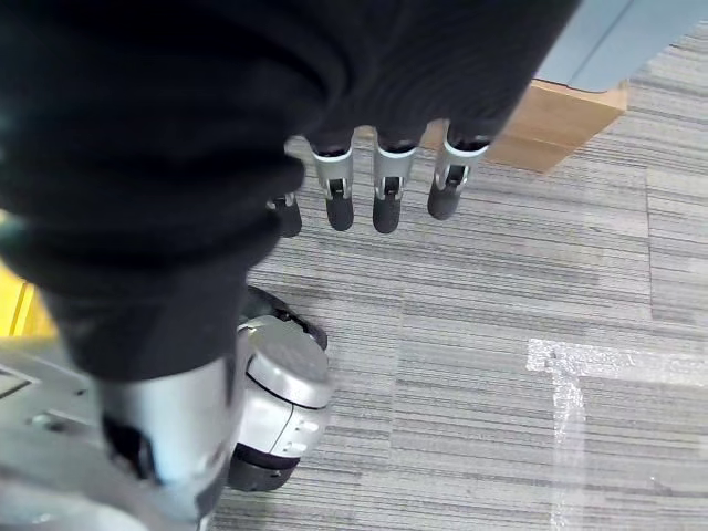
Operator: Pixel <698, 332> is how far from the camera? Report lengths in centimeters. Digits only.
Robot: 55.4
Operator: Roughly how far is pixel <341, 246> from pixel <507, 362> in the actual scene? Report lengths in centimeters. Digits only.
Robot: 32.0
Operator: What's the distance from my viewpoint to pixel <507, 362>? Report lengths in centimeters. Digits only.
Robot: 54.8
